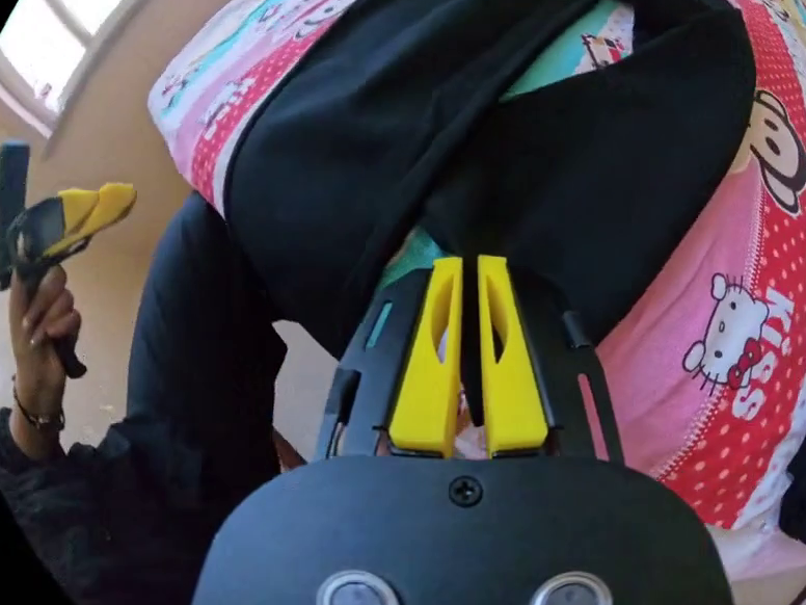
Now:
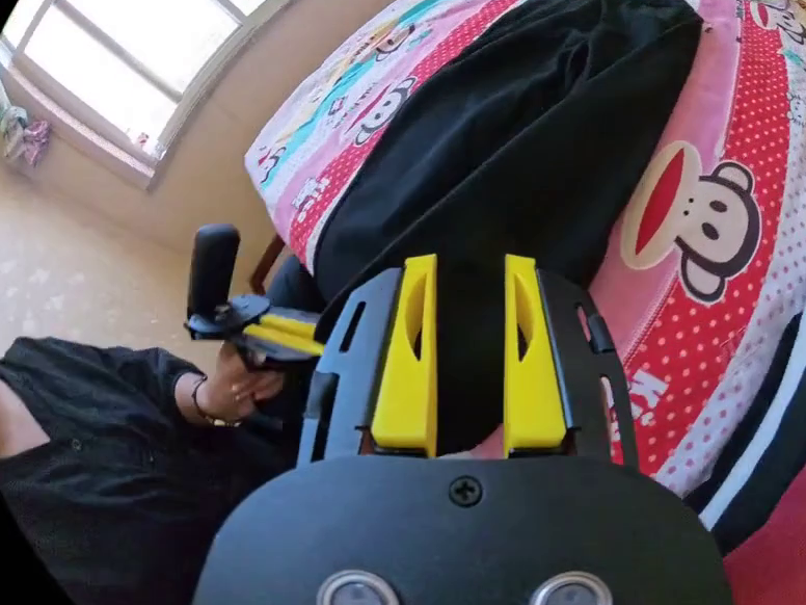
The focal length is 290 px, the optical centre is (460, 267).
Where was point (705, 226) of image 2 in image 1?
[768, 140]
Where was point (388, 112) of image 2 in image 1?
[344, 4]
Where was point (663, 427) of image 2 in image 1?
[788, 361]
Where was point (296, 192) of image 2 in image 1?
[206, 105]
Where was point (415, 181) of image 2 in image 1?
[407, 44]
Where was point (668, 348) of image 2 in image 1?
[777, 266]
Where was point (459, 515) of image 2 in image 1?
on the gripper
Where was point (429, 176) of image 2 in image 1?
[430, 37]
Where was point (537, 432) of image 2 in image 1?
on the gripper
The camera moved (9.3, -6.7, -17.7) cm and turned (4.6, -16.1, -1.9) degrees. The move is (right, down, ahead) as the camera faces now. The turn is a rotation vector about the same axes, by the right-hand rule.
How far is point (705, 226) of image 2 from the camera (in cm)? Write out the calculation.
Same point in image 1: (768, 140)
Lens distortion: too large to triangulate
Estimated depth ≈ 27.5 cm
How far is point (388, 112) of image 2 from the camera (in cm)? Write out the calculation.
Same point in image 1: (344, 4)
Lens distortion: too large to triangulate
Estimated depth ≈ 59.9 cm
